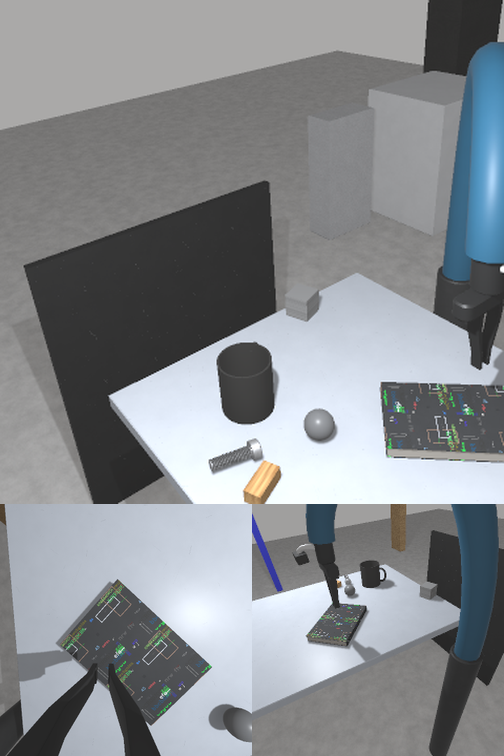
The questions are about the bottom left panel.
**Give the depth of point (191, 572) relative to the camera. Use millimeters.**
About 260 mm from the camera.

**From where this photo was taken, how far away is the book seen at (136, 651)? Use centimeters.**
I'd estimate 24.6 cm.

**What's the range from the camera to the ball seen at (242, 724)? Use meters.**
I'd estimate 0.243 m.

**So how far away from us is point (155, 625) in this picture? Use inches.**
About 9.6 in.

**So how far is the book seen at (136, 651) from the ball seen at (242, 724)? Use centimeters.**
My estimate is 20.3 cm.

